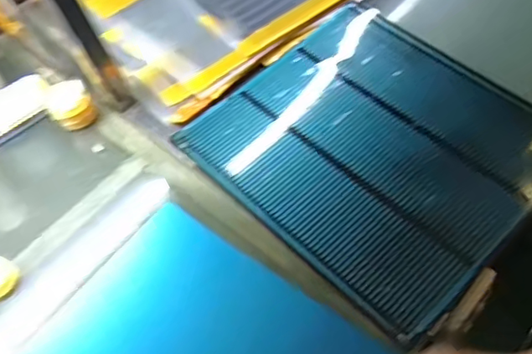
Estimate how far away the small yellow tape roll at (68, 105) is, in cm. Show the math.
Endpoints: (59, 82), (83, 129)
True size ≈ 6.9 cm
Size in pixels = √((83 − 59)² + (129 − 82)²) = 53 px
Focal length ≈ 540 px
Depth = focal length × true size ÷ size in pixels = 540 × 6.9 ÷ 53 = 70.3 cm
